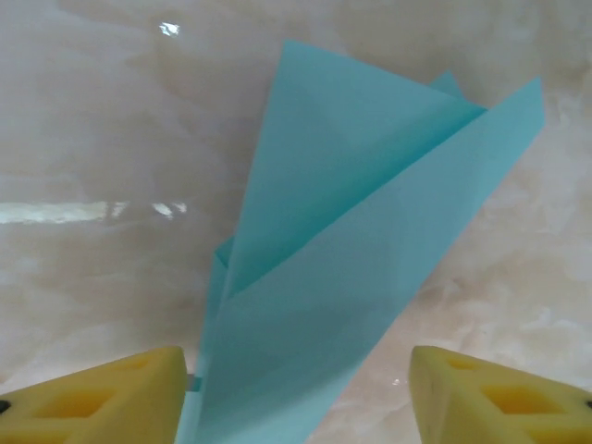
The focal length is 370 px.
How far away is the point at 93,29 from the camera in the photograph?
3.74 inches

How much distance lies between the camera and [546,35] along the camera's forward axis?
122mm

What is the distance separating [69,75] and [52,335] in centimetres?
7.3

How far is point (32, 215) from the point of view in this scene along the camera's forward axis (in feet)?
0.323

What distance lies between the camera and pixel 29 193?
0.098m

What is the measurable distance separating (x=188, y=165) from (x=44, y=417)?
68 mm

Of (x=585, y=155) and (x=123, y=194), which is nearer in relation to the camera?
(x=123, y=194)

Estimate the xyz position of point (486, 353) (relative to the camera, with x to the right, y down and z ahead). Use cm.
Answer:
(7.1, 4.8, 13.5)

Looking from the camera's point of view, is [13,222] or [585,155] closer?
[13,222]

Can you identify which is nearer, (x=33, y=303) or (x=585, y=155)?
(x=33, y=303)

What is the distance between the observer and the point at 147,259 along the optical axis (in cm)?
10.6

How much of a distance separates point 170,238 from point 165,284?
0.014 metres

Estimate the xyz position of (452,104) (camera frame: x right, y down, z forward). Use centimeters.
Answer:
(4.5, -3.5, 10.4)

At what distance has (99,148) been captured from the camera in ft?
0.327

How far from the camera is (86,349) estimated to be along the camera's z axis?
4.19 inches

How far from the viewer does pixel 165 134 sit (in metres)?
0.103

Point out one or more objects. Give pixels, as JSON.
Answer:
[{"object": "paper plane", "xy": [351, 213]}]

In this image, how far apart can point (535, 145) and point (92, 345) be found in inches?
6.27
